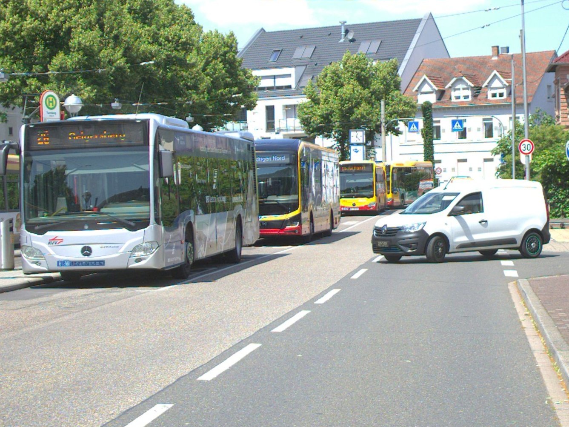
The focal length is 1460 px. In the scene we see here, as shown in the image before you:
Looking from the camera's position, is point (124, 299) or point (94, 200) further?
point (94, 200)

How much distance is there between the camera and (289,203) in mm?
44387

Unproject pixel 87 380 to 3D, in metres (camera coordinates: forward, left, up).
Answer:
(11.96, 1.61, -1.36)

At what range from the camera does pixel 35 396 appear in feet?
36.2

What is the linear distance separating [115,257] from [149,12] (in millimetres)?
47788

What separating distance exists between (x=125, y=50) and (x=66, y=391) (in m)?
59.6

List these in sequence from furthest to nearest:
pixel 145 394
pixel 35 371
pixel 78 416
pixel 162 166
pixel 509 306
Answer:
pixel 162 166
pixel 509 306
pixel 35 371
pixel 145 394
pixel 78 416

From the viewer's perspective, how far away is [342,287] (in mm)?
23979

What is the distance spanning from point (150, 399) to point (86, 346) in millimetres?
4051

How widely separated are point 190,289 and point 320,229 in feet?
75.1

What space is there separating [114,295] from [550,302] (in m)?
7.11

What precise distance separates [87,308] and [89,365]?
714 cm

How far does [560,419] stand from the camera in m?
9.96

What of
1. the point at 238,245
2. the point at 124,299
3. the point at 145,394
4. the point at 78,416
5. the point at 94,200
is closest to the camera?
the point at 78,416

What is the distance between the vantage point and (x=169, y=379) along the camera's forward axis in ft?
39.4

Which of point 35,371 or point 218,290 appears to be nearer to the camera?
point 35,371

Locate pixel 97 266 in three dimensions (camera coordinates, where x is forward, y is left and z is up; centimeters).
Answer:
(2505, 321, -91)

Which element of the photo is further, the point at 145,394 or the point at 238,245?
the point at 238,245

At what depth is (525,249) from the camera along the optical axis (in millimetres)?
36700

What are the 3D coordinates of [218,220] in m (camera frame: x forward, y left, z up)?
(29.50, 1.34, -0.13)

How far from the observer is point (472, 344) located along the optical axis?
14.9 m

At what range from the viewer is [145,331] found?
53.7 ft

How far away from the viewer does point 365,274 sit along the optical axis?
27446mm
